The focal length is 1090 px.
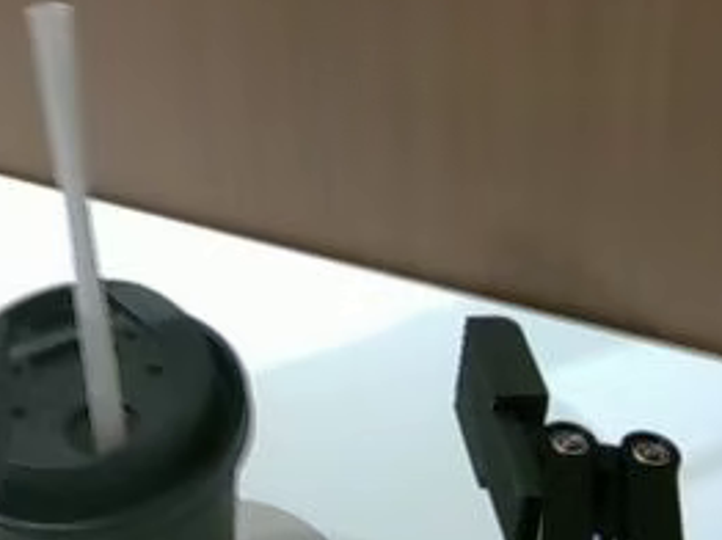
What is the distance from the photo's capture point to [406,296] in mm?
481

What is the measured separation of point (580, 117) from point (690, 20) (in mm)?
56

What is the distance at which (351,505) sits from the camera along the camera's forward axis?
39.8 cm

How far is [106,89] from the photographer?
1.632 feet

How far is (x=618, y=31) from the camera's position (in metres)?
0.394

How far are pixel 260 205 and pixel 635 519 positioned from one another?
14.60 inches

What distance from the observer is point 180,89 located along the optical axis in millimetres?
483

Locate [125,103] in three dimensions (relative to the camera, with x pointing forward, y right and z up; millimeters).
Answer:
(499, -111, 78)

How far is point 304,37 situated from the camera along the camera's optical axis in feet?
1.449

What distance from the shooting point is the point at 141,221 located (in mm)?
524

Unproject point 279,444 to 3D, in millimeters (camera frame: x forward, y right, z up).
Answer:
(415, -32, -64)

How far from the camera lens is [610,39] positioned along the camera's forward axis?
397 millimetres

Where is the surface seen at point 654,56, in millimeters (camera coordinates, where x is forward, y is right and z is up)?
(393, 101, 75)

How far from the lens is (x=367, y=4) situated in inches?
16.56
